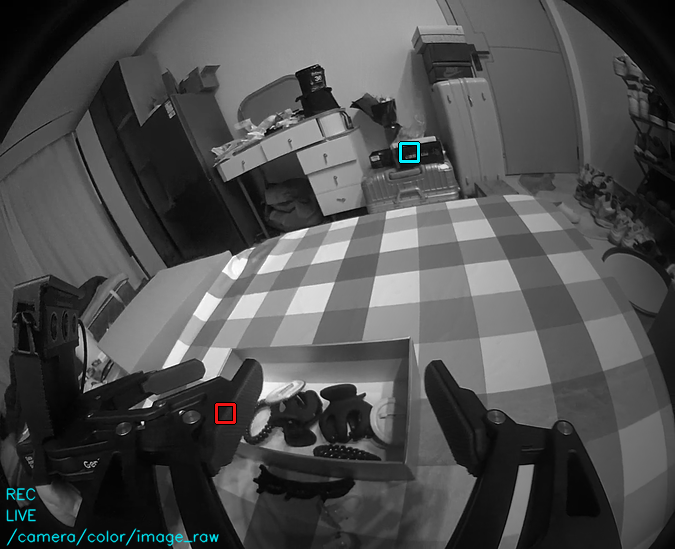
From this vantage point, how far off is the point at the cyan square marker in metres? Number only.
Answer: 1.061
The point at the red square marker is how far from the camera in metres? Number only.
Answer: 0.072
